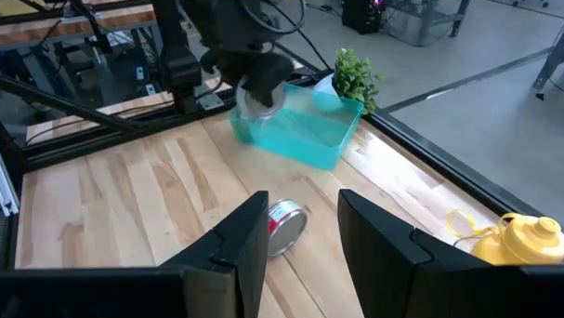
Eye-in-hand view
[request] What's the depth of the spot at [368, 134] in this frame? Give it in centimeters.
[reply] 70.4 centimeters.
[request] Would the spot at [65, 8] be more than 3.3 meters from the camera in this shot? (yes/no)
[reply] No.
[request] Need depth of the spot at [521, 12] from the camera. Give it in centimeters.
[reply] 415.0 centimeters.
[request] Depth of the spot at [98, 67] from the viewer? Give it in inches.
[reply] 92.1 inches.
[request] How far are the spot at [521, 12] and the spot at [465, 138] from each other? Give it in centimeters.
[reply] 347.9 centimeters.
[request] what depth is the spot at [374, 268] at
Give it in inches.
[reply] 3.0 inches.
